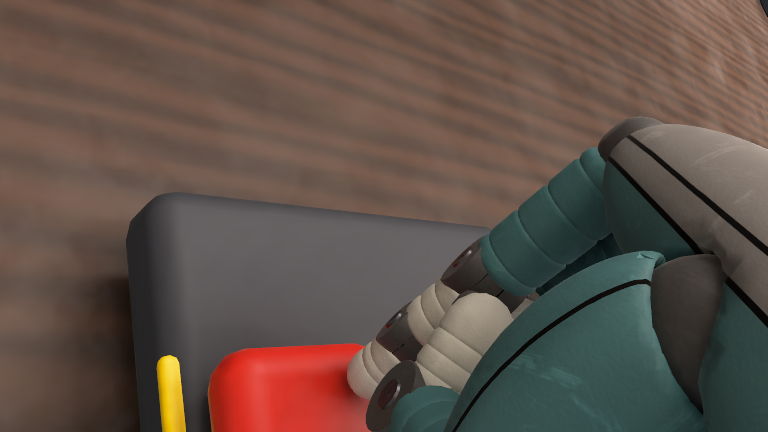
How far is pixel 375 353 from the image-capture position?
0.14 meters

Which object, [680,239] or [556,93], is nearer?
[680,239]

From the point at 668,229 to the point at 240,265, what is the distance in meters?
0.12

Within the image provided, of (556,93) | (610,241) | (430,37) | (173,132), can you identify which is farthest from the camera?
(556,93)

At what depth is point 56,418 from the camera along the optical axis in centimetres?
16.9

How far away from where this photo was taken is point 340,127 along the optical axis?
28.2 centimetres

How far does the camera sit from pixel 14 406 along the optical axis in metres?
0.17

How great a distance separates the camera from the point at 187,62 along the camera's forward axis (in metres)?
0.24

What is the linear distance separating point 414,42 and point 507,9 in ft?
0.37

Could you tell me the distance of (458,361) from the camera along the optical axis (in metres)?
0.12

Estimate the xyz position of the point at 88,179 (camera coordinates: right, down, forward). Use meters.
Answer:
(-0.087, -0.011, 0.201)

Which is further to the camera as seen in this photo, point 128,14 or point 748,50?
point 748,50

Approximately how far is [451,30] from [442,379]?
0.29m

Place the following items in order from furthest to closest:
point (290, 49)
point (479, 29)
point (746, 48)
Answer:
1. point (746, 48)
2. point (479, 29)
3. point (290, 49)

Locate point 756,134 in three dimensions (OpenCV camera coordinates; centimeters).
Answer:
(36.9, -8.1, 67.3)

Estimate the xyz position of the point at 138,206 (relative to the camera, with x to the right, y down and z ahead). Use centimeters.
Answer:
(-7.5, -0.3, 20.8)

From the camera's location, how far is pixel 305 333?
0.18m

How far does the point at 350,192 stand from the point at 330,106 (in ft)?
0.13

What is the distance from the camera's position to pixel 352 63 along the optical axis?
1.001 feet

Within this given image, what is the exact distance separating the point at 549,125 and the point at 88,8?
0.26m

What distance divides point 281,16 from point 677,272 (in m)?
0.24

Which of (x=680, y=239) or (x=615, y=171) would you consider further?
(x=615, y=171)

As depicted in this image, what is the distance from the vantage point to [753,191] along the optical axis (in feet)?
0.26
